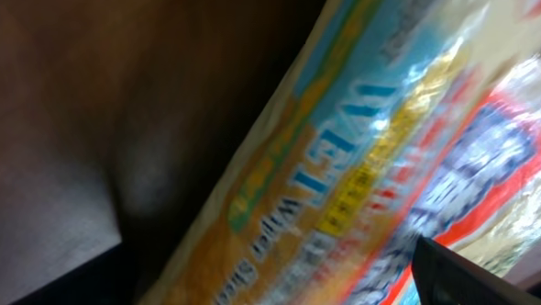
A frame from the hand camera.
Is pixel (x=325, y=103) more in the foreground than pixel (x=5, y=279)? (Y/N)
Y
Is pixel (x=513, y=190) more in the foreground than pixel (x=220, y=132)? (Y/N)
N
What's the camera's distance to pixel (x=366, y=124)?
0.065 metres
